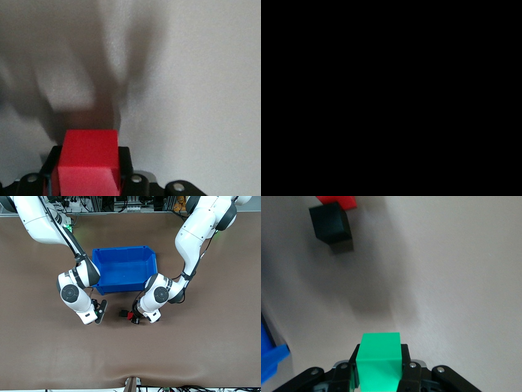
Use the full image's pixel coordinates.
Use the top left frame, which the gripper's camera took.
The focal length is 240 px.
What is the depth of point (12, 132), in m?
0.164
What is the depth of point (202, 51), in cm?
14.1
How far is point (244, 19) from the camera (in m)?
0.133
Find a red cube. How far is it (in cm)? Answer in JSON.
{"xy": [87, 167], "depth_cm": 13.2}
